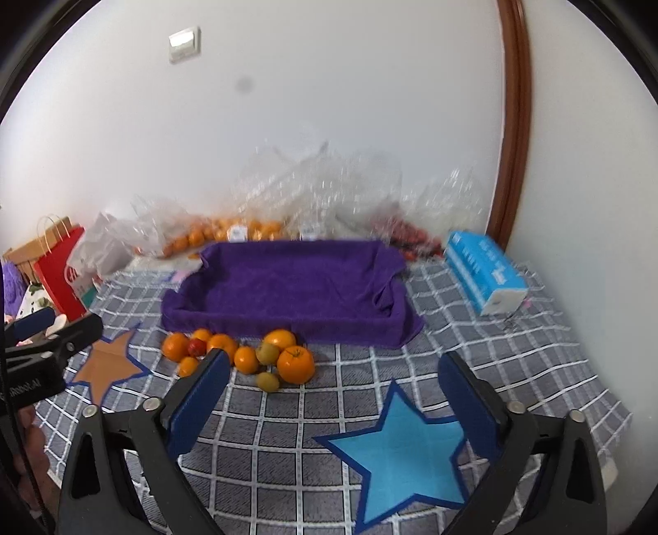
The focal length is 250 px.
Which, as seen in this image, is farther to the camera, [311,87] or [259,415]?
[311,87]

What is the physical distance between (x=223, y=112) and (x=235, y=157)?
116 millimetres

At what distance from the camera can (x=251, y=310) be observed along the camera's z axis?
1.201 feet

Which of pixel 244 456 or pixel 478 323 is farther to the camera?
pixel 478 323

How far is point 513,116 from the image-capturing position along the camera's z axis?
39.5cm

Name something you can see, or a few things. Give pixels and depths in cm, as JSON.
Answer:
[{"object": "purple-towel tray", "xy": [288, 284], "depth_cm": 41.2}, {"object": "checked cloth", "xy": [288, 445], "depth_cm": 20.6}]

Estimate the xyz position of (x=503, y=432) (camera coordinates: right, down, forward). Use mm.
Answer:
(53, 47, 55)

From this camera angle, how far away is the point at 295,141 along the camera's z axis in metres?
0.500

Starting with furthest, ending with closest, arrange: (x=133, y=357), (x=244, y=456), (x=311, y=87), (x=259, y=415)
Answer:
(x=311, y=87), (x=133, y=357), (x=259, y=415), (x=244, y=456)

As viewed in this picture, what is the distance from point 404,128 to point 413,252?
0.943ft

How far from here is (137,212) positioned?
1.270 feet

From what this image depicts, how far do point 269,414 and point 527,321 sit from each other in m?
0.403

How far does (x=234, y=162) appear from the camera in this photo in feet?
1.708

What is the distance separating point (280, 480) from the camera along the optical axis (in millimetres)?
177

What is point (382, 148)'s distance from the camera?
0.509 meters

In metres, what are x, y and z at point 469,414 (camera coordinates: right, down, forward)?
(0.050, 0.049, 0.075)

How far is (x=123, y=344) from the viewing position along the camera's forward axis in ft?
0.952

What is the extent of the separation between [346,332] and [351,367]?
0.045 m
